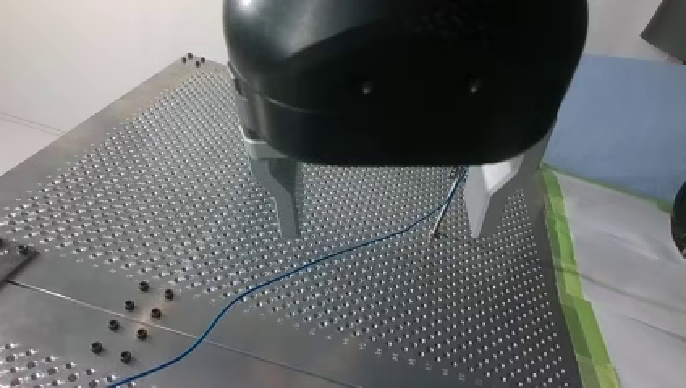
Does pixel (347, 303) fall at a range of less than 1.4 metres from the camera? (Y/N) Y
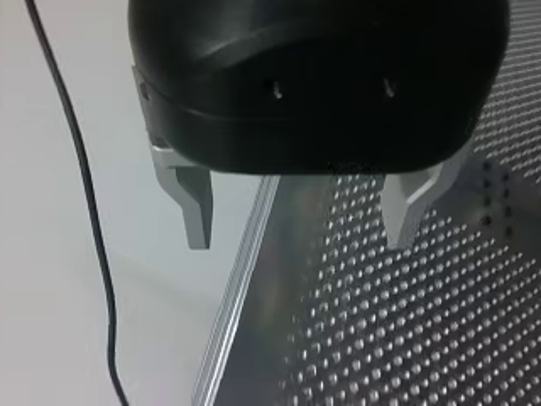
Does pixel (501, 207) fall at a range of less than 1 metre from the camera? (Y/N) Y
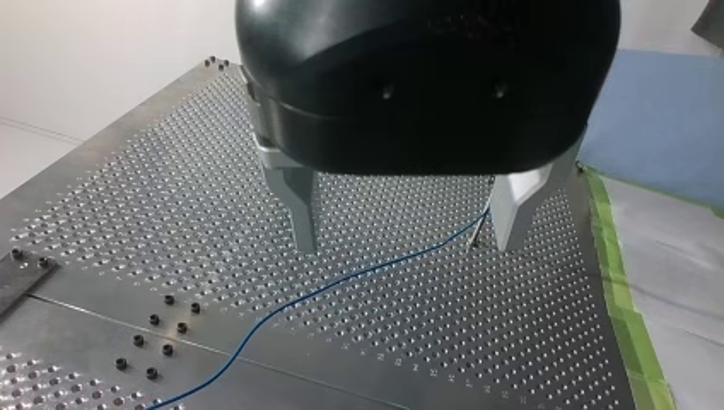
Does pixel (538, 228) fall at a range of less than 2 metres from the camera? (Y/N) Y
